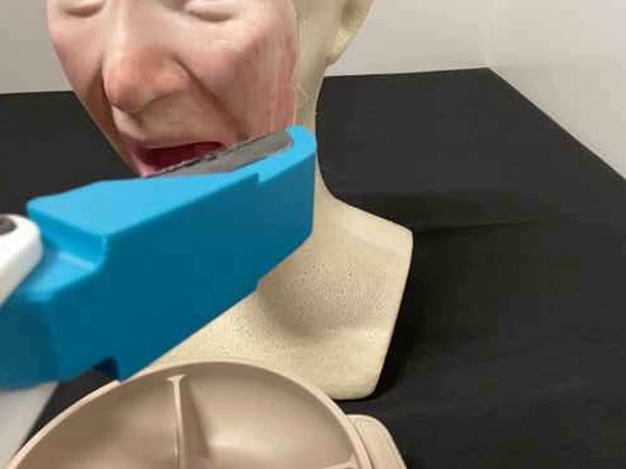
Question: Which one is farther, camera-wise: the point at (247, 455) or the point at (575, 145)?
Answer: the point at (575, 145)

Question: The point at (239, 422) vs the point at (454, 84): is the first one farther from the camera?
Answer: no

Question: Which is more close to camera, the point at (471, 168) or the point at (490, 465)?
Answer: the point at (490, 465)

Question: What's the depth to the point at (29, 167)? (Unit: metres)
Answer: 0.662 meters

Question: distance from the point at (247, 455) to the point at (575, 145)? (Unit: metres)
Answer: 0.517 meters

